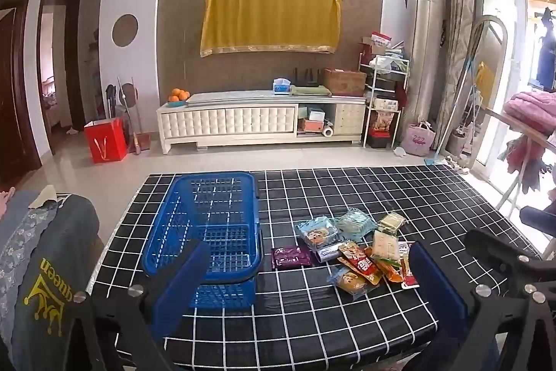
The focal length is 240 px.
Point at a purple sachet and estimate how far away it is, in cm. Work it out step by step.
Pixel: (292, 257)
Edge pixels: (272, 259), (310, 255)
Apparent span = sqrt((310 - 272)^2 + (259 - 255)^2) = 38 px
True span ≈ 7.5 cm
Distance = focal length * true span / apparent span = 240 * 7.5 / 38 = 47.4 cm
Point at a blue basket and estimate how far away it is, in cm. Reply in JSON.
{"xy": [213, 208], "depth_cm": 55.8}
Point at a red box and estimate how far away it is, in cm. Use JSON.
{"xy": [107, 134], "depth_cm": 139.7}
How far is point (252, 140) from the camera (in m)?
1.829
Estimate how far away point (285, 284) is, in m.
0.389
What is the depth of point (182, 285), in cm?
7.8
